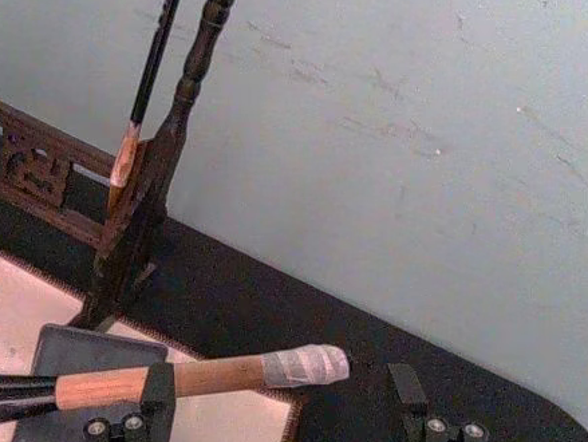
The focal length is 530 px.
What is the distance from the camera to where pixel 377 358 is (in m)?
0.422

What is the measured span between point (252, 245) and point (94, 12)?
245 millimetres

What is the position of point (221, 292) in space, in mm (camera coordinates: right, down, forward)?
(-58, 57, 416)

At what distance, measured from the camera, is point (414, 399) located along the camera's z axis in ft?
0.492

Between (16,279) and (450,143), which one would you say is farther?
(450,143)

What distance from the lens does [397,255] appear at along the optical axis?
1.504 feet

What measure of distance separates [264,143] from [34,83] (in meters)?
0.226

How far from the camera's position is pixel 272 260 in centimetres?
48.4

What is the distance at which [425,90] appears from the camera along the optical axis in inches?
15.95

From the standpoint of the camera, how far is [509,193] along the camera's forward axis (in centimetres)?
42.1

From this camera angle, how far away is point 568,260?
43.1 cm

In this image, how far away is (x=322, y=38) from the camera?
0.406 meters

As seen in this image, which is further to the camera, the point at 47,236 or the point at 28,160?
the point at 47,236

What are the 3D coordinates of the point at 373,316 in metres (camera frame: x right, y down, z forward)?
(0.069, 0.084, 0.472)

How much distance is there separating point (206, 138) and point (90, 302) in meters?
0.207

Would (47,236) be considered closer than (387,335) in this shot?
Yes

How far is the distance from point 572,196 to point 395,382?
320 mm

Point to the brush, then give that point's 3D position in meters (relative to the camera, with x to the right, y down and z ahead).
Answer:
[220, 373], at (-0.029, 0.059, 0.203)
